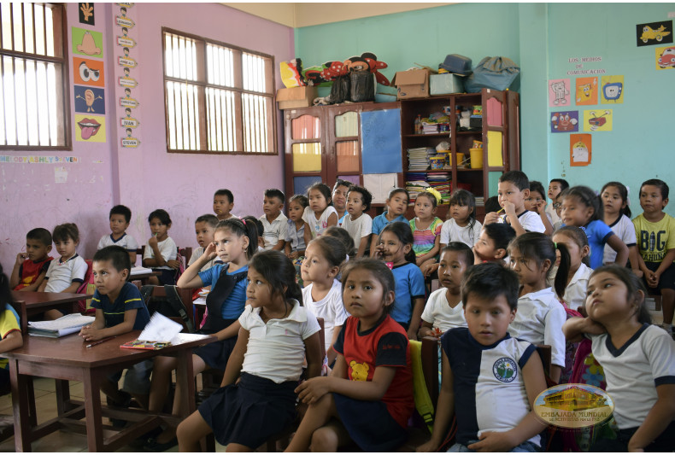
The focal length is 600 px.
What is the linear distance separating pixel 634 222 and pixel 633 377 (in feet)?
10.3

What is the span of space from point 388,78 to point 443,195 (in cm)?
170

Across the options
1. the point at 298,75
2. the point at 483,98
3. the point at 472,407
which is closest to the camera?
the point at 472,407

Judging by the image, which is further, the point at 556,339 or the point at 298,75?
the point at 298,75

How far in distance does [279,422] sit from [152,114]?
178 inches

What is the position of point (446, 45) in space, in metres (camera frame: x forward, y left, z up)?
(6.85, -1.24, 2.07)

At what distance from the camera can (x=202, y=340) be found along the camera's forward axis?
90.1 inches

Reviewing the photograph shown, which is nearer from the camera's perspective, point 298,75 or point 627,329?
point 627,329

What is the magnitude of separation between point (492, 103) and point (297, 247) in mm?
2618

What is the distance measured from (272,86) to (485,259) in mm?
5205

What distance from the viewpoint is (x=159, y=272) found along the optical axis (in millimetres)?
4703

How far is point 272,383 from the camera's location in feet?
6.71

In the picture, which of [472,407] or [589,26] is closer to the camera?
[472,407]

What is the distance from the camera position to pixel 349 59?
6836 mm

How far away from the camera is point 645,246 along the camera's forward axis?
430 cm

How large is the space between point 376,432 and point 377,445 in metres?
0.04

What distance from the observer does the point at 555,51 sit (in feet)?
20.7

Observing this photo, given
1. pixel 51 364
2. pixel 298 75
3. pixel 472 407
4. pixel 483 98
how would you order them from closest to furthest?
pixel 472 407, pixel 51 364, pixel 483 98, pixel 298 75

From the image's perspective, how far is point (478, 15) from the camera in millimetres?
6641

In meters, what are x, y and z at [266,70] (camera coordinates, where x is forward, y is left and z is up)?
(7.29, 0.86, 1.90)

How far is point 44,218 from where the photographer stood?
4.95m

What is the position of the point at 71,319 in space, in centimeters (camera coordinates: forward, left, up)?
(269, 119, -41)

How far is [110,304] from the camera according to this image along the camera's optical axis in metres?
2.63
